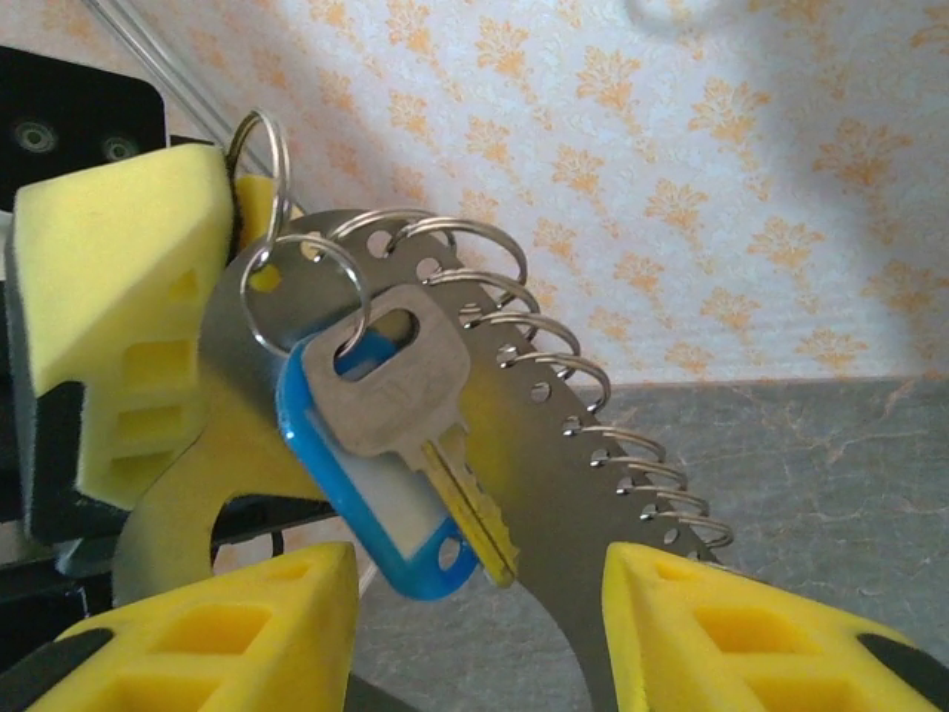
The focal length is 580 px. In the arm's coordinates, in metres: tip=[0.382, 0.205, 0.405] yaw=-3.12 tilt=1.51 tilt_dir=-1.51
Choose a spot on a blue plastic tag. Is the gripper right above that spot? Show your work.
Blue plastic tag: at (372, 513)
Where the gripper would land: (482, 569)
Error right in the picture ≈ -0.004 m
Error up in the picture ≈ -0.002 m
Picture right, in the arm's axes = (cos(yaw), sin(yaw)) = (cos(-3.12), sin(-3.12)) = (-1.000, -0.022)
Picture up, in the arm's axes = (-sin(yaw), cos(yaw)) = (0.022, -1.000)
Move = error right × picture right + error up × picture up = -0.004 × (-1.000, -0.022) + (-0.002) × (0.022, -1.000) = (0.004, 0.002) m
Goal = tip + move = (0.382, 0.205) + (0.004, 0.002) = (0.386, 0.207) m
Distance to move = √(0.004² + 0.002²) = 0.004 m
Lined up (within 0.02 m)? 0.004 < 0.02, so yes
